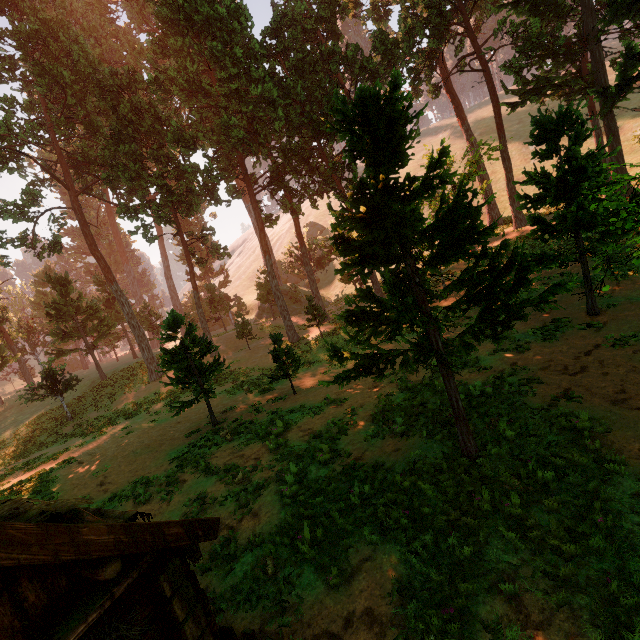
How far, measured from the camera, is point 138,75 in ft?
82.9

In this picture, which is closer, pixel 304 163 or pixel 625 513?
pixel 625 513

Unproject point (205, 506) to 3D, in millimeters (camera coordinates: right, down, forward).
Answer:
(-3614, 5887, 10102)

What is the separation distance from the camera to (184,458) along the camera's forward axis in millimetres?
13867

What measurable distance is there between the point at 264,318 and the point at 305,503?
3208 cm

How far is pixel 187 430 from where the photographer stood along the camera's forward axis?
17.3m

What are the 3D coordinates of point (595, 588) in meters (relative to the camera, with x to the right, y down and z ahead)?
(4.13, 4.02, 4.79)

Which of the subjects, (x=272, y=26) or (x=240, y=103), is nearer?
(x=240, y=103)

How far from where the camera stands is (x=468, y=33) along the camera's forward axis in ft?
83.0

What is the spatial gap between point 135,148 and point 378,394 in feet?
84.6

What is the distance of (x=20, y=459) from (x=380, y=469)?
26212 millimetres

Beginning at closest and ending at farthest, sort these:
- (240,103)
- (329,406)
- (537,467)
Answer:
(537,467) < (329,406) < (240,103)

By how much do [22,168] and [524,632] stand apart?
141ft

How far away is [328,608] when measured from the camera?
240 inches

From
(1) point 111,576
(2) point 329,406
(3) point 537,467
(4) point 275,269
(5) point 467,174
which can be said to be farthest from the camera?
(4) point 275,269

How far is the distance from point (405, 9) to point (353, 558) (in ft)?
115

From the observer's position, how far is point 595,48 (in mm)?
21531

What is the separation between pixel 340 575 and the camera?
6.61 metres

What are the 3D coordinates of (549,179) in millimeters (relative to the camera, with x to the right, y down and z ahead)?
(9447, -5783, 13172)

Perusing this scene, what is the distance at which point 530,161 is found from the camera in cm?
4503

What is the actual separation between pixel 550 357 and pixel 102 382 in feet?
120

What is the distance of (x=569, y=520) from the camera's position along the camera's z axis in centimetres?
569

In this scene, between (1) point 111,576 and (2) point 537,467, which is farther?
(2) point 537,467
